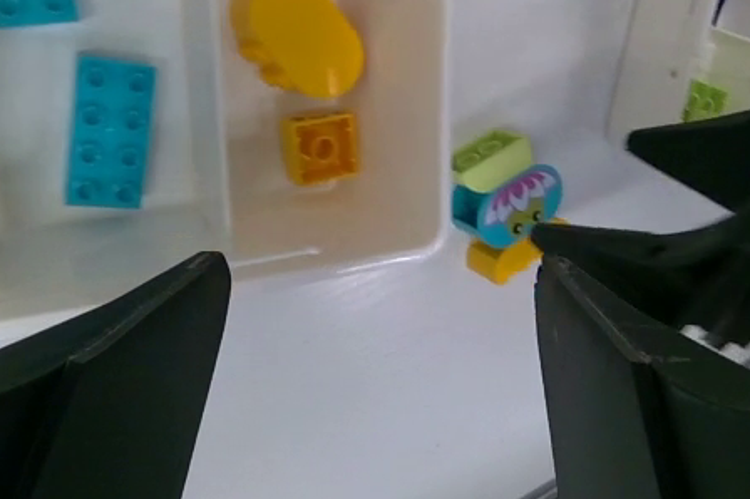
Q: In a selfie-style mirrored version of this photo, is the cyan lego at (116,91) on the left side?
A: no
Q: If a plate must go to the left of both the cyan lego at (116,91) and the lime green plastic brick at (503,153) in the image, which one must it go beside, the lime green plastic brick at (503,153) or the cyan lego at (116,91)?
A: the cyan lego
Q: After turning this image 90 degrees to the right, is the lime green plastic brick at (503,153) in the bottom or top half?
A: bottom
